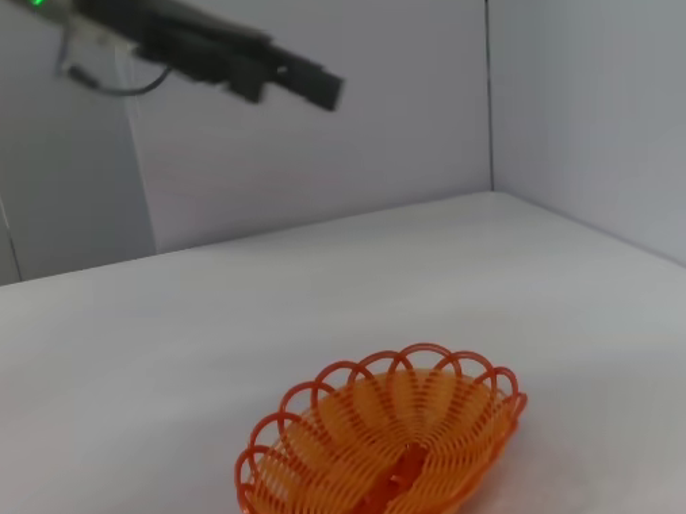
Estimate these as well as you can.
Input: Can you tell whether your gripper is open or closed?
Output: Not clearly from this view.
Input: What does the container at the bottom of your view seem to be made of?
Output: It seems to be made of woven plastic strands.
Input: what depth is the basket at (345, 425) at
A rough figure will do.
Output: 46 centimetres
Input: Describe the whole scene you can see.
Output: An orange woven basket with a looped rim sits on a plain white surface, with something red-orange at its bottom. Pale grey panels stand behind and to the right of the surface. A blurry dark piece of equipment with a cable reaches in from the upper left.
